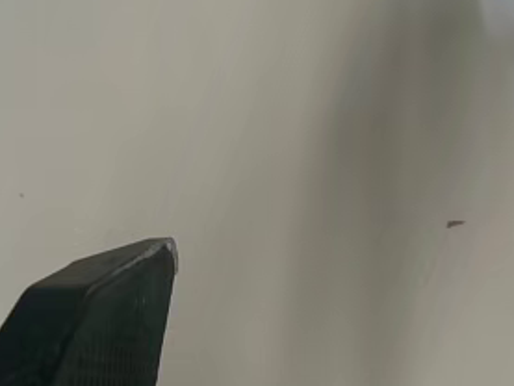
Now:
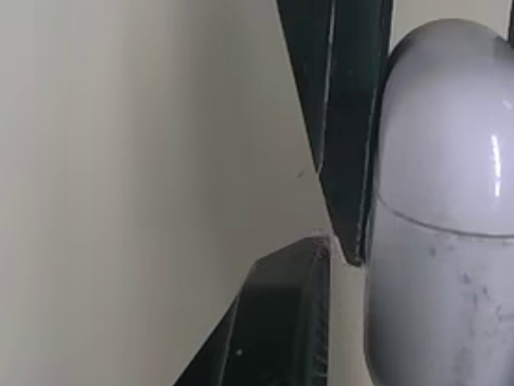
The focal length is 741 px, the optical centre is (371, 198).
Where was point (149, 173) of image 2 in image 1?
[265, 206]
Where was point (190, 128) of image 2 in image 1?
[308, 177]
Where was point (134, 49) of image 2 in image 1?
[275, 103]
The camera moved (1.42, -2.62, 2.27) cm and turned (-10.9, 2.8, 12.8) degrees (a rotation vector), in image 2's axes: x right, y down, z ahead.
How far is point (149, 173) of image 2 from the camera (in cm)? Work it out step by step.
Match in image 1: (265, 206)
Lens distortion: small
With the camera's turn undone = (265, 206) rotated by (10.9, -2.8, -12.8) degrees = (215, 92)
Parallax in y = 92 - 173 = -81 px
Pixels from centre = 92 - 198 = -106 px
Depth = (focal length * move down - pixels from centre * move ahead) / parallax = (741 * (-2.62) - (-106) * 2.27) / (-81) = (-1941.42 - (-240.62)) / (-81) = -1700.8 / (-81) = 21.0 cm
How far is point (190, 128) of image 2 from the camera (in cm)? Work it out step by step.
Match in image 1: (308, 177)
Lens distortion: small
With the camera's turn undone = (308, 177) rotated by (10.9, -2.8, -12.8) degrees = (251, 53)
Parallax in y = 53 - 128 = -75 px
Pixels from centre = 53 - 198 = -145 px
Depth = (focal length * move down - pixels from centre * move ahead) / parallax = (741 * (-2.62) - (-145) * 2.27) / (-75) = (-1941.42 - (-329.15)) / (-75) = -1612.27 / (-75) = 21.5 cm
